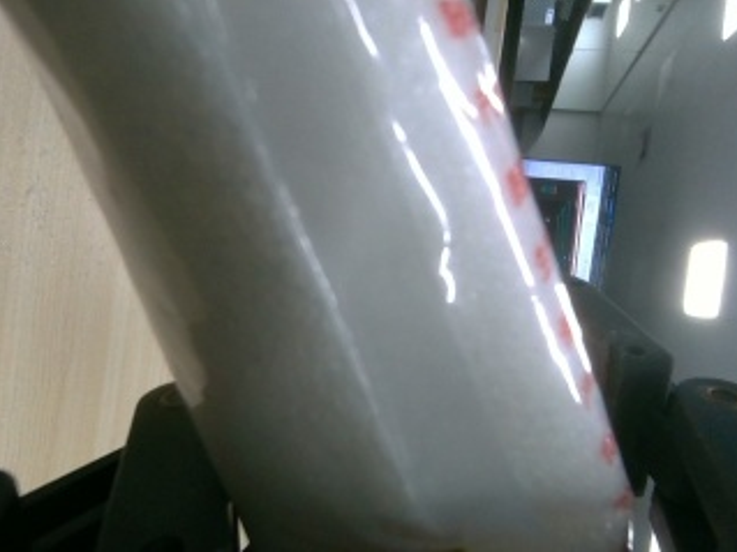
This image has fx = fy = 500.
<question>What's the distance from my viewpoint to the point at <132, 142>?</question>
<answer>50 millimeters</answer>
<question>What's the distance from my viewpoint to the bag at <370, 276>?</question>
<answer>53 millimeters</answer>
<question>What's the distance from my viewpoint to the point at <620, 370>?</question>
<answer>73 millimeters</answer>
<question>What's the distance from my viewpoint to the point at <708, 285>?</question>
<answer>2852 millimeters</answer>
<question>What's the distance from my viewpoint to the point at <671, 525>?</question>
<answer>65 millimeters</answer>
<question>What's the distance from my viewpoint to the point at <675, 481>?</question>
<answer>66 millimeters</answer>
